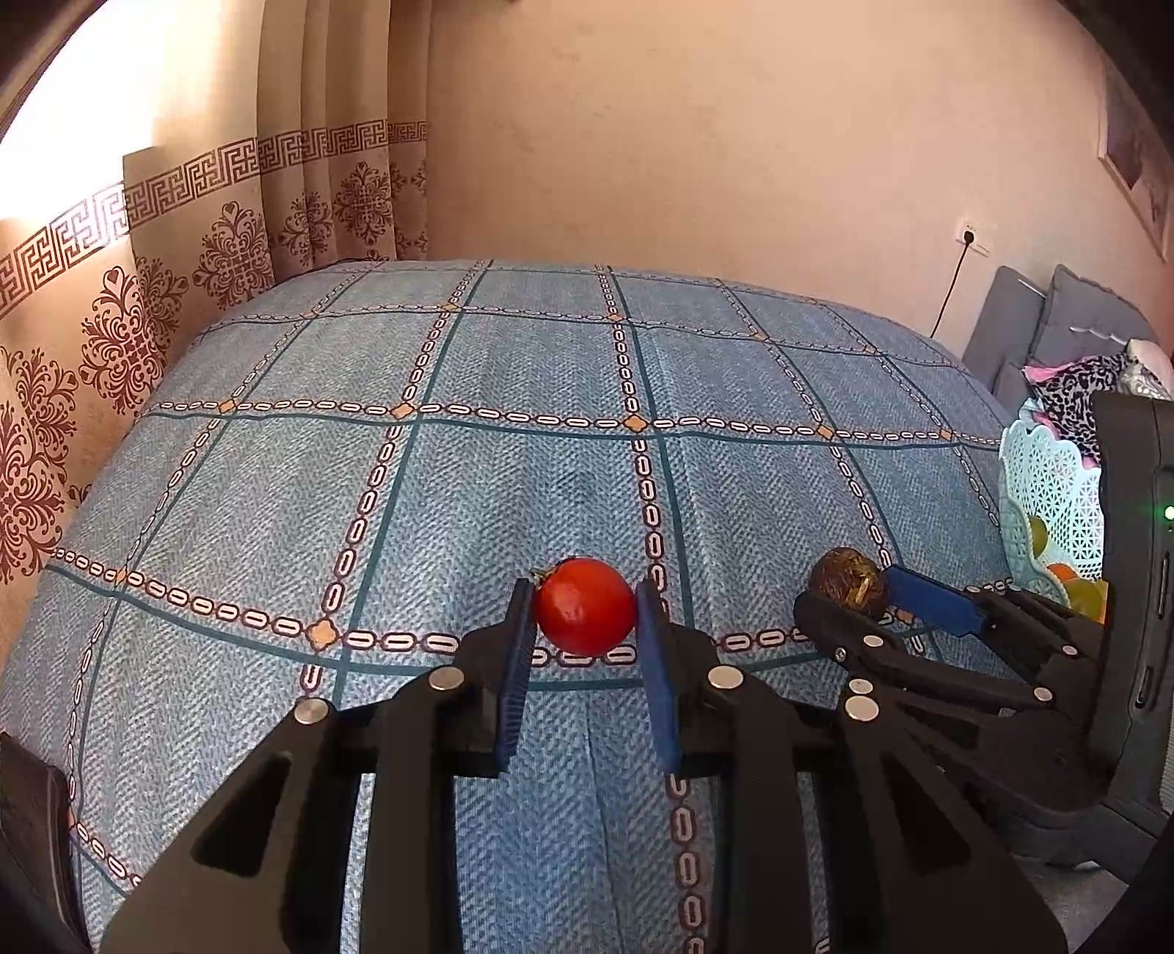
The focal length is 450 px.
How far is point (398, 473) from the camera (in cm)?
19.8
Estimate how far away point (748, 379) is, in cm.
28.9
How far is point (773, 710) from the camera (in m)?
0.07
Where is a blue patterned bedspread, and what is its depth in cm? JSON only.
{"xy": [336, 488], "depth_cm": 18.8}
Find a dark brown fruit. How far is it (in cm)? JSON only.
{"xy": [845, 574], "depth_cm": 15.9}
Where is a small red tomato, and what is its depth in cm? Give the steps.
Location: (585, 607)
Opposite edges: (559, 564), (610, 649)
Span in the image = sqrt((610 - 559)^2 + (649 - 564)^2) = 99 px
Real span: about 2.6 cm
Depth = focal length * real span / span in the image = 450 * 2.6 / 99 = 11.8 cm
